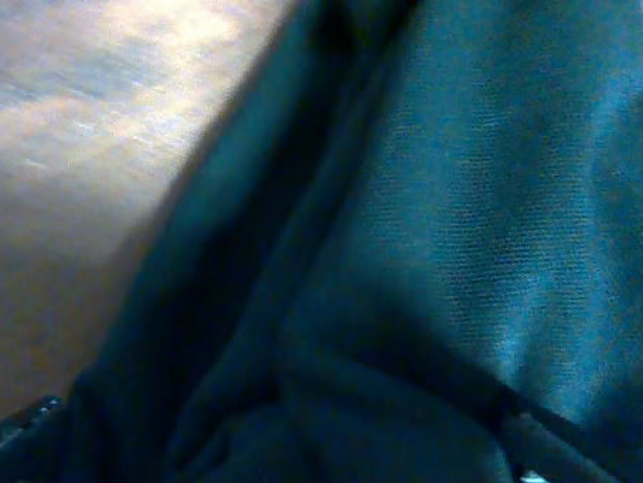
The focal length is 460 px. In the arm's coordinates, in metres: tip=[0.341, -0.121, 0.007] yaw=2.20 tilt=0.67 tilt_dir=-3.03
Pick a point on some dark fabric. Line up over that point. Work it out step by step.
Dark fabric: at (445, 217)
Where the gripper would land: (266, 418)
Offset right in the picture: about 0.033 m
Offset up in the picture: about 0.042 m
Picture right, in the arm's axes = (cos(yaw), sin(yaw)) = (cos(2.20), sin(2.20)) = (-0.589, 0.808)
Picture up, in the arm's axes = (-sin(yaw), cos(yaw)) = (-0.808, -0.589)
Move = offset right * picture right + offset up * picture up = 0.033 * (-0.589, 0.808) + 0.042 * (-0.808, -0.589) = (-0.053, 0.002) m
New position = tip + move = (0.341, -0.121) + (-0.053, 0.002) = (0.288, -0.119) m
Length of the move = sqrt((-0.053)^2 + 0.002^2) = 0.053 m
Already lined up (within 0.02 m)? 0.053 >= 0.02, so no
